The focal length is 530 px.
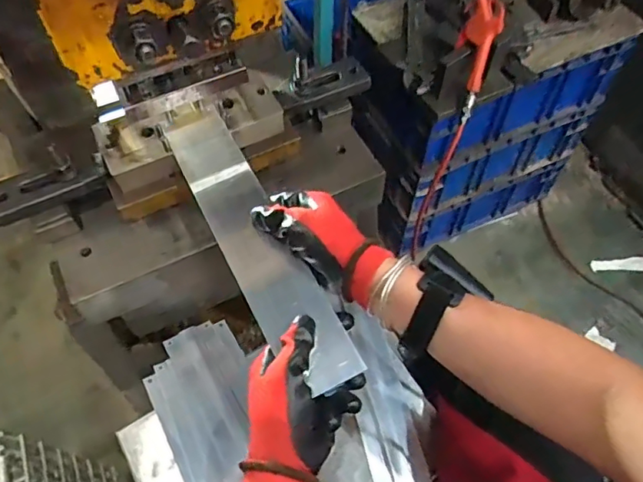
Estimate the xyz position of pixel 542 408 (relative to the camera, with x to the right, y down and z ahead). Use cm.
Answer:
(16.6, 12.6, 39.8)

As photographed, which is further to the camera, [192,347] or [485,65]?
[485,65]

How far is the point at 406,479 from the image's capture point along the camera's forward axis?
1.901ft

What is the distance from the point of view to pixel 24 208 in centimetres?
53.4

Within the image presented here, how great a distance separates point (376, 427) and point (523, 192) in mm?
1010

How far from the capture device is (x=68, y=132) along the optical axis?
0.671 metres

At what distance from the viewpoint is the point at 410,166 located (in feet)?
3.685

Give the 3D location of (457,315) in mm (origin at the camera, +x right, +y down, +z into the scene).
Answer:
(107, 59, 421)

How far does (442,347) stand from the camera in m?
0.438

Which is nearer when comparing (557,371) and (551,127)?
(557,371)

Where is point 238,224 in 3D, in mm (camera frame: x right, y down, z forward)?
(-78, -16, 504)

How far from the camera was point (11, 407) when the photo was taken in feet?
3.803

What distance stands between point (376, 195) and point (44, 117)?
424 mm

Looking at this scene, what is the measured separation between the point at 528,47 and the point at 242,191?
2.418ft

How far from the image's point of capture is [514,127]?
116.5 centimetres

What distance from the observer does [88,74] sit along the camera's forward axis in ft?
1.304

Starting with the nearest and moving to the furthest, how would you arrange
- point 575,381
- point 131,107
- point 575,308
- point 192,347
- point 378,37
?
point 575,381
point 131,107
point 192,347
point 378,37
point 575,308

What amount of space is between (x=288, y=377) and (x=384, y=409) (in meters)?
0.260

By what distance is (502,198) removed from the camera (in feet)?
4.627

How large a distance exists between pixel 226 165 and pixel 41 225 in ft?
0.645

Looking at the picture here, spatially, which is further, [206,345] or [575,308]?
[575,308]

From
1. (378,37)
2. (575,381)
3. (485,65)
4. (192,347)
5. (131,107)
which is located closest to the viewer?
(575,381)

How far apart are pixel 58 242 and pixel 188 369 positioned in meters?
0.201
